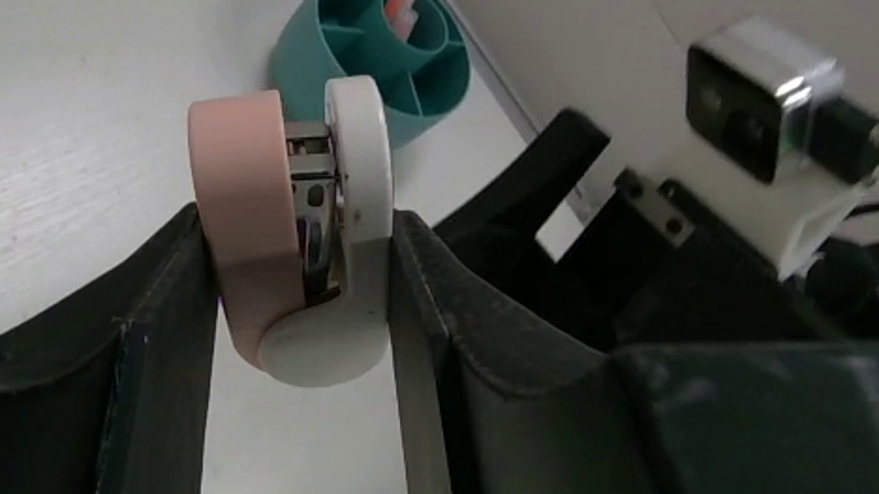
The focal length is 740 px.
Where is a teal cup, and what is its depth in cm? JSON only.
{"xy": [337, 36], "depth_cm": 56.4}
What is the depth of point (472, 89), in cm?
76.2
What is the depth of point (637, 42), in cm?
74.1
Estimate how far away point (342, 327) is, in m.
0.138
